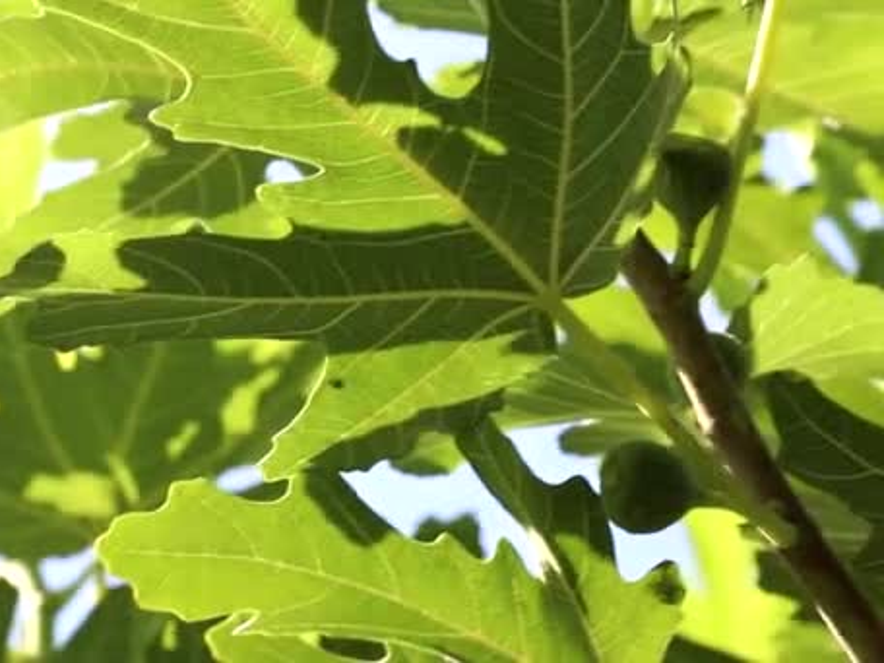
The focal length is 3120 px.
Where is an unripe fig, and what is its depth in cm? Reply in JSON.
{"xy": [691, 179], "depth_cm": 93.5}
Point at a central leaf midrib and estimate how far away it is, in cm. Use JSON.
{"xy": [293, 299], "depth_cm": 89.7}
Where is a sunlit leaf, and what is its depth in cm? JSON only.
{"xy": [817, 324], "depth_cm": 96.4}
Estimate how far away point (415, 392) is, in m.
0.916
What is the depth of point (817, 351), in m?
0.972
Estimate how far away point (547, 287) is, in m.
0.907
